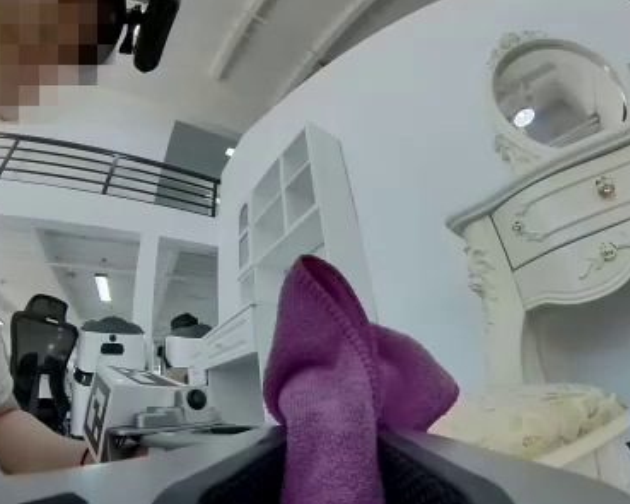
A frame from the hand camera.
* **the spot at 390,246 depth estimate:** 1.17 m.
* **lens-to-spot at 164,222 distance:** 3.24 m.
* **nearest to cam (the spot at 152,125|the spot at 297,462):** The spot at 297,462.
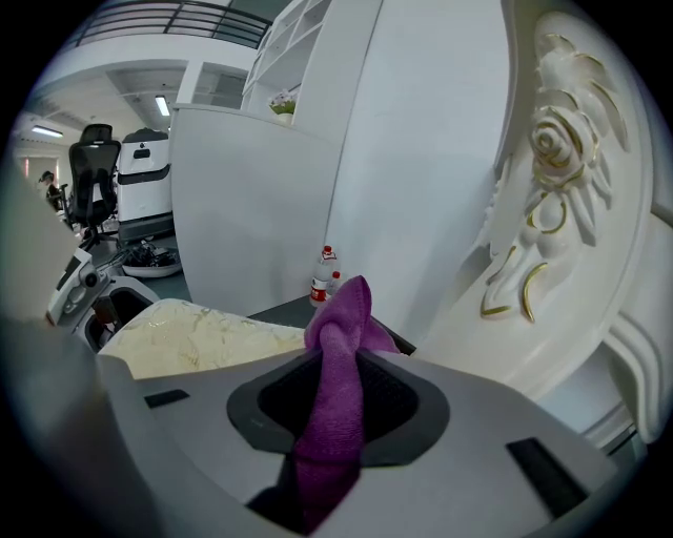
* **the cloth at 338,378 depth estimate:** 0.09 m.
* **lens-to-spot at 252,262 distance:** 0.56 m.
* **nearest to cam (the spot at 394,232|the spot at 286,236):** The spot at 394,232.
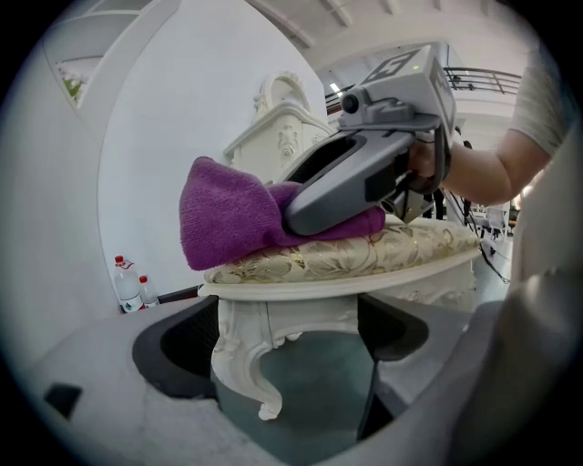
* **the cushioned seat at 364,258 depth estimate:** 0.09 m.
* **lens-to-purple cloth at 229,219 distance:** 0.08 m.
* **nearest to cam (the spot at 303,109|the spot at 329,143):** The spot at 329,143.
